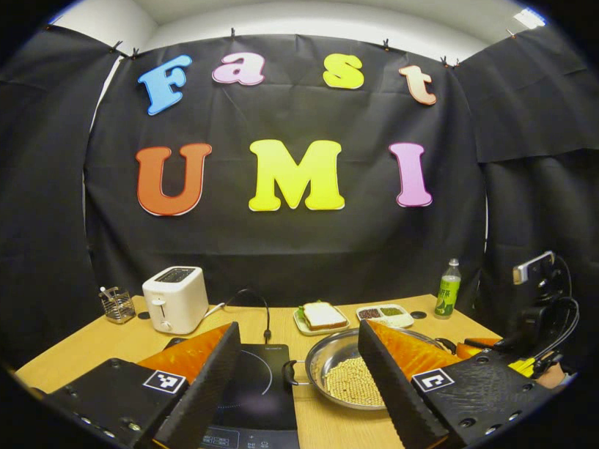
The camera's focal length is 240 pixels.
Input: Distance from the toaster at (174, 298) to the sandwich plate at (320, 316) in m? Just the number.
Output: 0.36
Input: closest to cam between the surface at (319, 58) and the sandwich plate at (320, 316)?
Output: sandwich plate at (320, 316)
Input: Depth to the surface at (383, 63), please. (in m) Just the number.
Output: 0.84
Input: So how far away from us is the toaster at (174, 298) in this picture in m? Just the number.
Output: 0.47
